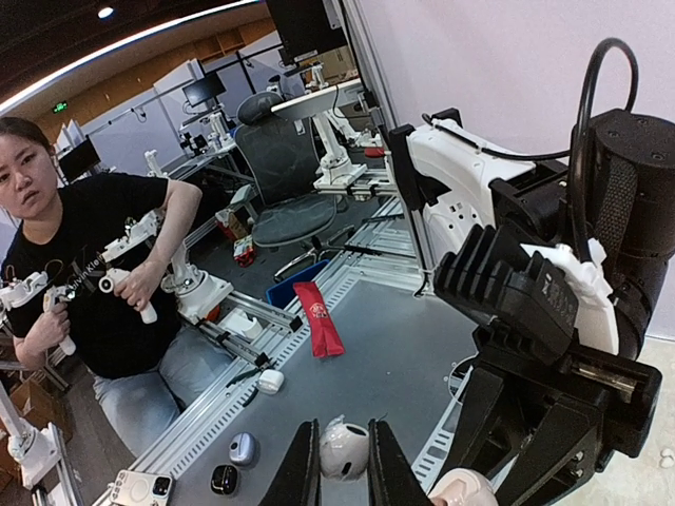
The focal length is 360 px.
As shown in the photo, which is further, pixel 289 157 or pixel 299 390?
pixel 289 157

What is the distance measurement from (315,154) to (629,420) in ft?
7.356

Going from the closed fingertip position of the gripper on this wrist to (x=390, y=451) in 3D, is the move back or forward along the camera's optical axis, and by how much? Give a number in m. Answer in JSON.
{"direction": "back", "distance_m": 0.020}

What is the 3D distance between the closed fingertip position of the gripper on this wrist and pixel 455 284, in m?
0.055

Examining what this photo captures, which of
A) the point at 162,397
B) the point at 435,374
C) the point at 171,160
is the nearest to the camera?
the point at 435,374

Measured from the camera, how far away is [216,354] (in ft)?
2.692

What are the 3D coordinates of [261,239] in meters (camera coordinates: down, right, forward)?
(-0.067, -0.443, 2.005)

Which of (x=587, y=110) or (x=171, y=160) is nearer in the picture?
(x=587, y=110)

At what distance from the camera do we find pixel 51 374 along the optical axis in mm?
2249

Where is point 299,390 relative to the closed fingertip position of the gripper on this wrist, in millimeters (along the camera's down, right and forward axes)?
(202, -75, 531)

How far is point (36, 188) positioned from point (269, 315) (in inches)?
23.58

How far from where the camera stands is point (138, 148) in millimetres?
2938

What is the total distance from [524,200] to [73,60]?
513.5 cm

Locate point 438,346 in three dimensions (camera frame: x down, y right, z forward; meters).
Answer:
(0.166, 0.173, 0.602)

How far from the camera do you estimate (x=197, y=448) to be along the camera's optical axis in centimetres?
57.1

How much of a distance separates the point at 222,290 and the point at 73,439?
84.81 inches

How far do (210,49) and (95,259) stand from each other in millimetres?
5002

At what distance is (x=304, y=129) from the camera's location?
2.170m

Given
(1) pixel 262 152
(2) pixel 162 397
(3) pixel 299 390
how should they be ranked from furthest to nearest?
(1) pixel 262 152 → (2) pixel 162 397 → (3) pixel 299 390

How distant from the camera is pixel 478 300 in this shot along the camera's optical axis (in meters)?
0.095

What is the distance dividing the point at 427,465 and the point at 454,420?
0.265 ft

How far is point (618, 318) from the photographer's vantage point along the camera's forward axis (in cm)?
13.7

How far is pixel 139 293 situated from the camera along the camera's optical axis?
28.20 inches

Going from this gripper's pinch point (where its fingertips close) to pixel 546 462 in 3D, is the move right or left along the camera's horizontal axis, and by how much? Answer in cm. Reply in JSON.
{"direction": "right", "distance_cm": 7.7}

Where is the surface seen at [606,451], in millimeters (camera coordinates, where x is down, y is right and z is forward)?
(93, 124, 117)

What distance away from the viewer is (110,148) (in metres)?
2.670

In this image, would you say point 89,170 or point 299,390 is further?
point 89,170
